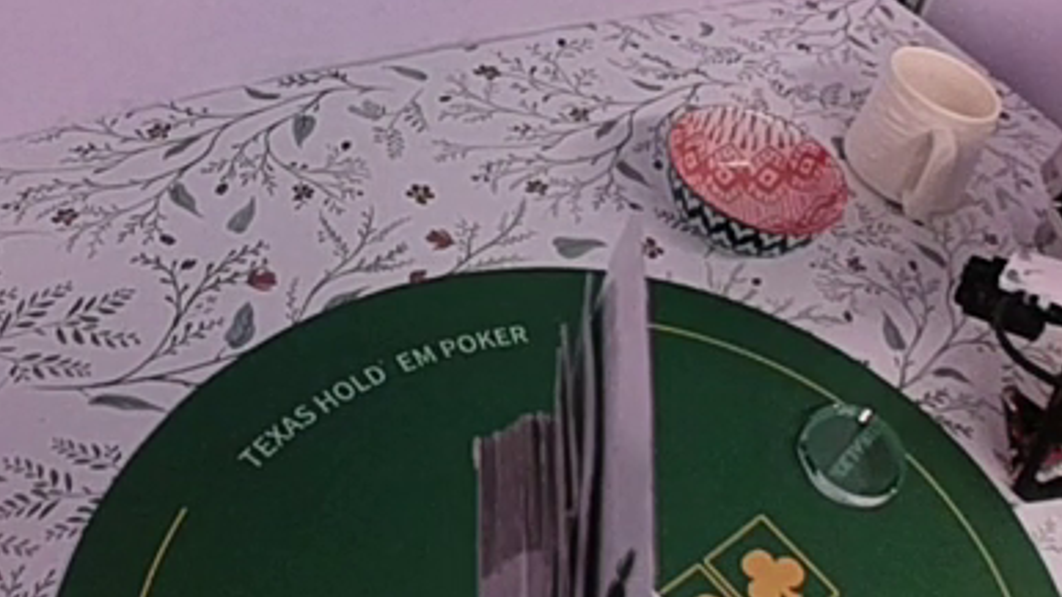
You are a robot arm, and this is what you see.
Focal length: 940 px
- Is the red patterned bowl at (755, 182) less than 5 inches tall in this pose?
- yes
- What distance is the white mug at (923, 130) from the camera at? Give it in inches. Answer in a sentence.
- The white mug at (923, 130) has a depth from the camera of 23.4 inches.
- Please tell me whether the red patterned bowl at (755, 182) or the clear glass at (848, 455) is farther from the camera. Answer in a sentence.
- Out of the red patterned bowl at (755, 182) and the clear glass at (848, 455), the one further from the camera is the red patterned bowl.
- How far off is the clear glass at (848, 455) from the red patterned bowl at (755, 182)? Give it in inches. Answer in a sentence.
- The 3D distance between the red patterned bowl at (755, 182) and the clear glass at (848, 455) comes to 8.1 inches.
